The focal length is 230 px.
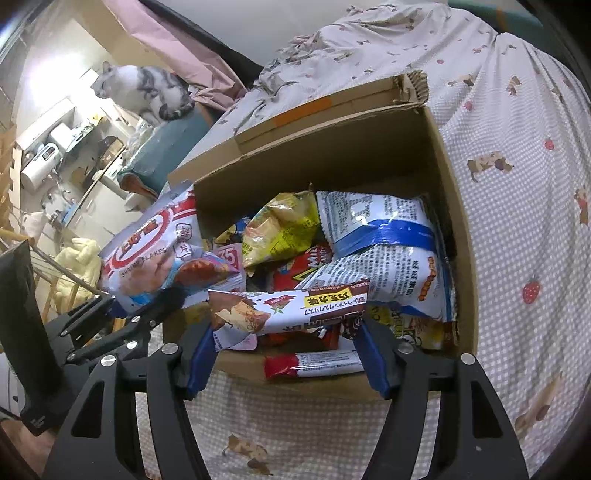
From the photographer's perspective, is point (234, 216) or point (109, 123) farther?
point (109, 123)

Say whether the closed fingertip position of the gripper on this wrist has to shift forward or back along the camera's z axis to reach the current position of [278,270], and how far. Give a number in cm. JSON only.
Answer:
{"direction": "forward", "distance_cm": 8.8}

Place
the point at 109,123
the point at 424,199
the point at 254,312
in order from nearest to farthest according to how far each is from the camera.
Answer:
the point at 254,312
the point at 424,199
the point at 109,123

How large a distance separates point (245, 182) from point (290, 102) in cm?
48.4

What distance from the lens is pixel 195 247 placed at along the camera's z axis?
0.167 metres

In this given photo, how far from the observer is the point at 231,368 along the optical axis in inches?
6.62

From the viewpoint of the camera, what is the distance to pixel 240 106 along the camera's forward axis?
0.712 m

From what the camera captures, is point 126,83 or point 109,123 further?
point 109,123

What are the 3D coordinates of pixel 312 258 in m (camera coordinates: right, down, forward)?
(0.024, 0.012, 0.205)

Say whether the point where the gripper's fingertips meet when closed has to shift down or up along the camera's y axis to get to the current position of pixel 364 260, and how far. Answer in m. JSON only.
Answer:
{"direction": "up", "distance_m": 0.027}

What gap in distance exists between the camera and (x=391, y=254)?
0.419ft

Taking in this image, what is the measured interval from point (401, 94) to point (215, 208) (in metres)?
0.292

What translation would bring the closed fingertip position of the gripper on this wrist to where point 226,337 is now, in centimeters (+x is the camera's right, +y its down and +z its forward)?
(-2.8, 0.5, -3.6)

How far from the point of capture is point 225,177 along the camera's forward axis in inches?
8.55

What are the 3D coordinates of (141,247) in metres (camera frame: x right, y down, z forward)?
(-0.113, 0.002, 0.152)

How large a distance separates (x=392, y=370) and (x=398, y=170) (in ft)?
0.619

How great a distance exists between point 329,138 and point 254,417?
11.09 inches

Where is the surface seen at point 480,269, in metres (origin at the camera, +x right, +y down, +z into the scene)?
(0.188, 0.024, 0.160)

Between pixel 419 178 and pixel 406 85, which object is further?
pixel 419 178

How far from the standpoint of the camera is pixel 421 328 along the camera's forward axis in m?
0.146

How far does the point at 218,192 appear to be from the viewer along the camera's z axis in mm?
247

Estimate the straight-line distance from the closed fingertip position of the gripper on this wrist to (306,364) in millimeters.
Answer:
47

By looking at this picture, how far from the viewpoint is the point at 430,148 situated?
131 mm

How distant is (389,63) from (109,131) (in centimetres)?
318.8

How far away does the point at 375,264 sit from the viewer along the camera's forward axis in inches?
5.12

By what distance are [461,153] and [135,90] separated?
2.581 ft

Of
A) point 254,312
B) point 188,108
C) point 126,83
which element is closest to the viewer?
point 254,312
